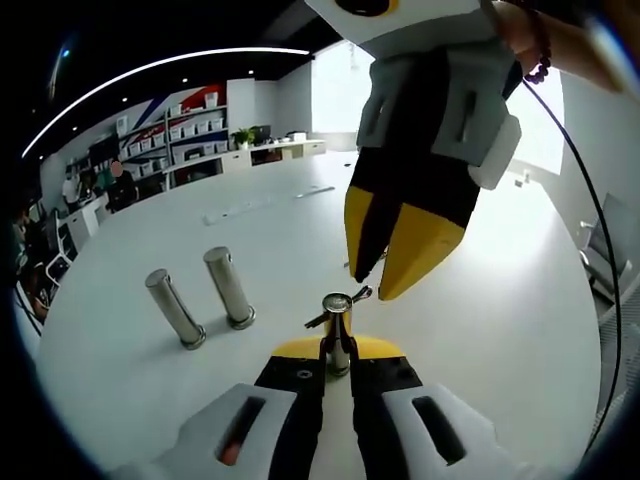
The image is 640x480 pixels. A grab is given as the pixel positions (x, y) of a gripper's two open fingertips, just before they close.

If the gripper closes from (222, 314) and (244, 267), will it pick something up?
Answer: Yes

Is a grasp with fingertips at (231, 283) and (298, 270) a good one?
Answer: No

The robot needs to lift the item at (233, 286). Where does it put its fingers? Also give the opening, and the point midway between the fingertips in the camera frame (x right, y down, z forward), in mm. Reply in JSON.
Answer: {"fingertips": [[204, 298], [253, 278]], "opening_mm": 42, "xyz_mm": [-77, 33, 140]}

